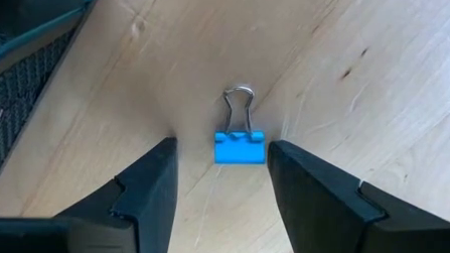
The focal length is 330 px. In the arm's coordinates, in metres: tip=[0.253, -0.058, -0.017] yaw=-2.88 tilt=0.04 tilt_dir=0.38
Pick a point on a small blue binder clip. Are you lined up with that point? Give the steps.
Small blue binder clip: pixel (240, 146)
Going straight down, the gripper lands at: (217, 152)
Gap right in the image ≈ 0.007 m
Gap up in the image ≈ 0.003 m
Image right, in the arm's axes = (cos(yaw), sin(yaw)) = (cos(-2.88), sin(-2.88)) = (-0.966, -0.259)
Image up, in the arm's axes = (-sin(yaw), cos(yaw)) = (0.259, -0.966)
Move = gap right × image right + gap up × image up = 0.007 × (-0.966, -0.259) + 0.003 × (0.259, -0.966) = (-0.006, -0.005) m
Target = tip + move = (0.253, -0.058) + (-0.006, -0.005) = (0.247, -0.063) m
Length of the move = √((-0.006)² + (-0.005)²) = 0.008 m
Lined up (within 0.02 m)? 0.008 < 0.02, so yes
